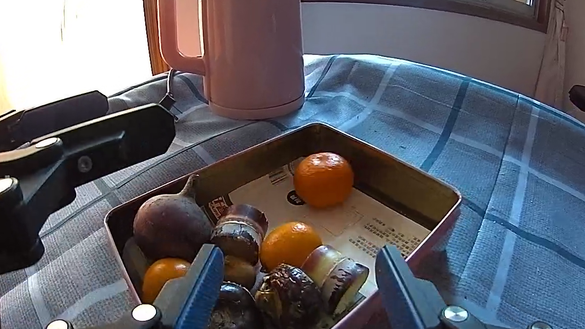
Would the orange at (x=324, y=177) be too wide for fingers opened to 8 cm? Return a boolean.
false

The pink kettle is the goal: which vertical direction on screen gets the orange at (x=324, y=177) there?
up

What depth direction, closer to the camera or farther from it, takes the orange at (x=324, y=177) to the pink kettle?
farther

